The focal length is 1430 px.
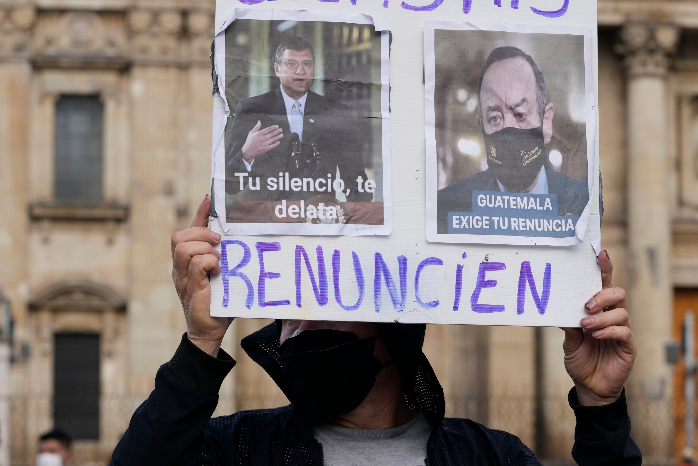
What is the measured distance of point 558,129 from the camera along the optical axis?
11.5 ft

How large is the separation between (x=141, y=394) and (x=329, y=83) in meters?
24.1

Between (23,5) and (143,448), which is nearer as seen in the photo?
(143,448)

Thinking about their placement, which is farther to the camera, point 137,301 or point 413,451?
point 137,301

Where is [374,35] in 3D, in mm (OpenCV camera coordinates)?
(62, -484, 3501)

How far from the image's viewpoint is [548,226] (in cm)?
346

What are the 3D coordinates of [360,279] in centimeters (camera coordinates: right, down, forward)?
(3, 11, 339)

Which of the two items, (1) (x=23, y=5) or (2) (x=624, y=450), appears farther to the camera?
(1) (x=23, y=5)

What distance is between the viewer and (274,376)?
3.55 m

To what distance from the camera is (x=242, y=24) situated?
3429 mm

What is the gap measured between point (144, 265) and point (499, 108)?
24.5 m

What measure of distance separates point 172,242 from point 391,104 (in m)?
0.64

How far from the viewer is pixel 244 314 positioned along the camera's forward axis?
3.31 metres

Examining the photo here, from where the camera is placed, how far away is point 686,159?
100.0 feet

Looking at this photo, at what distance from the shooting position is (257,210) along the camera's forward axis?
3.35 metres

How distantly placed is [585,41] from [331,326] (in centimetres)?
96

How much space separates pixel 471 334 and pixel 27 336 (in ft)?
28.8

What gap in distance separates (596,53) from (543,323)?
729 millimetres

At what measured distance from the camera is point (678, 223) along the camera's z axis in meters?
29.8

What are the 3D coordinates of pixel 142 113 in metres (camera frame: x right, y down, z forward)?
(-4.02, -2.33, 27.85)

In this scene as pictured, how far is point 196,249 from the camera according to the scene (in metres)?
3.23
